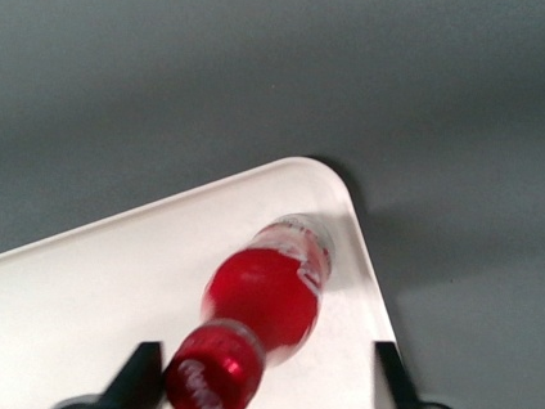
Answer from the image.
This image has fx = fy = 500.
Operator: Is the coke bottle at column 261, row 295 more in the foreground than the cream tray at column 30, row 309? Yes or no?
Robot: yes
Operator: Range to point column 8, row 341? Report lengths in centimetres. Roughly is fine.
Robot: 36 cm
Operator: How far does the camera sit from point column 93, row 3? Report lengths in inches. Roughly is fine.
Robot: 13 in
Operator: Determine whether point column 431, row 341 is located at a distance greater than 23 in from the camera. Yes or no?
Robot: no
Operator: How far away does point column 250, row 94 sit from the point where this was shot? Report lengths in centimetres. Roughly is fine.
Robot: 31 cm
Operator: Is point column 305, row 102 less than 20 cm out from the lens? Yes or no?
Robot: no
